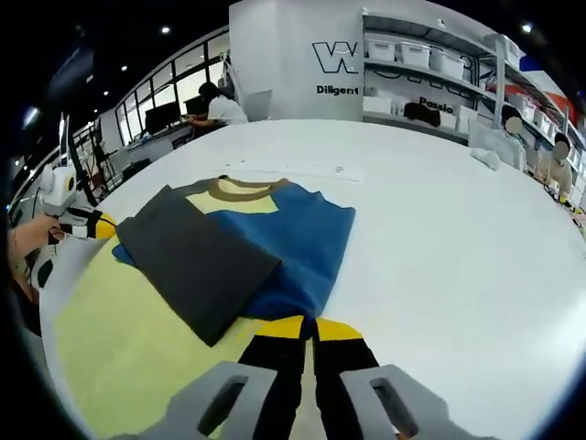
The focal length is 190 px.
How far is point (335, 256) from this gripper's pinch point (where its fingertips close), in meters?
0.05

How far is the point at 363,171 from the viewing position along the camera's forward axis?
30.7 centimetres

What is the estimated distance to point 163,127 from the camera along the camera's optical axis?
1915 mm

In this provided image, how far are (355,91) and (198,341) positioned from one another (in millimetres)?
2563

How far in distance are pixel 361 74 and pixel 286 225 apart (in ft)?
8.07

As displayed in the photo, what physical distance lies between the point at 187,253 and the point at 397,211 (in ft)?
0.80

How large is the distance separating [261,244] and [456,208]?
274 mm

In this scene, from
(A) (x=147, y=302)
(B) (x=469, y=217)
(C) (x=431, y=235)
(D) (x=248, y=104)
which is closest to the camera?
(A) (x=147, y=302)

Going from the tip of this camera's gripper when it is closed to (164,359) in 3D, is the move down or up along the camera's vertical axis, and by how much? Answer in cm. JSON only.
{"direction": "down", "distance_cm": 4.2}

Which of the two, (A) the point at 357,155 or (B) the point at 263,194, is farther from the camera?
(A) the point at 357,155

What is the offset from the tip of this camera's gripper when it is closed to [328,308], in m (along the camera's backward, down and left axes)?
(-0.005, 0.002, -0.006)

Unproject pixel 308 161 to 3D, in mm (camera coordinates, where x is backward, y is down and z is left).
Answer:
(-349, -129, -8)

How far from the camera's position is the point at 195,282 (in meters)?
0.14

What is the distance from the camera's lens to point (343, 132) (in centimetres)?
55.1

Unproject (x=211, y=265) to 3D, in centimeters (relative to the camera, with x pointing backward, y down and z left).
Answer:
(-15.7, 3.1, 8.3)

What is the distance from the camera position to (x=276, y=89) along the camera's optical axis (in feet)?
6.21

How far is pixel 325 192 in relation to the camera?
0.26 meters

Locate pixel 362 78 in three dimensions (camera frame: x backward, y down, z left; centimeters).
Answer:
(-170.1, -180.8, -69.1)

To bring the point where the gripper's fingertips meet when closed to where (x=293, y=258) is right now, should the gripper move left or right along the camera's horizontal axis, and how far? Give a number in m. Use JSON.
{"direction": "left", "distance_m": 0.020}

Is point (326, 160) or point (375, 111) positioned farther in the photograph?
point (375, 111)

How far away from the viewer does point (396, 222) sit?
203mm

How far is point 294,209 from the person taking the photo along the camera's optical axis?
0.724 feet

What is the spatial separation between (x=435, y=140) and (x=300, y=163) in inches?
23.66

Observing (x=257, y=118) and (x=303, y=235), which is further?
(x=257, y=118)

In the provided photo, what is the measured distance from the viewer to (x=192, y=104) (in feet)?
8.45

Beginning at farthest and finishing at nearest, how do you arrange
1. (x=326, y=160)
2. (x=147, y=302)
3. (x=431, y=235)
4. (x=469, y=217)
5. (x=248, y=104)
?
1. (x=248, y=104)
2. (x=326, y=160)
3. (x=469, y=217)
4. (x=431, y=235)
5. (x=147, y=302)

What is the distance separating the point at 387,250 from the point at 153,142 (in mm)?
2449
